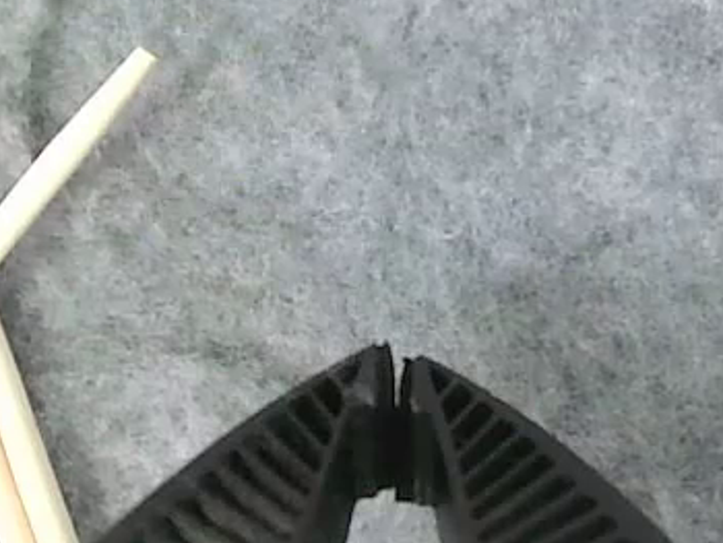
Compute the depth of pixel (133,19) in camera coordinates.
~17.2 cm
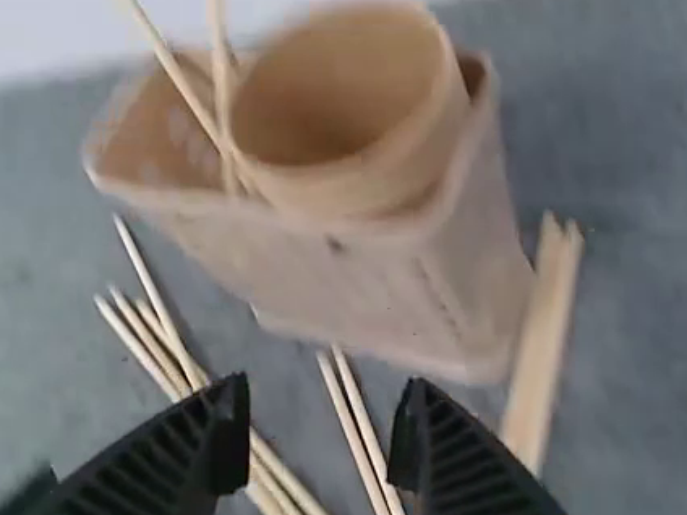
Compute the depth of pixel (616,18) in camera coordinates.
~41.3 cm
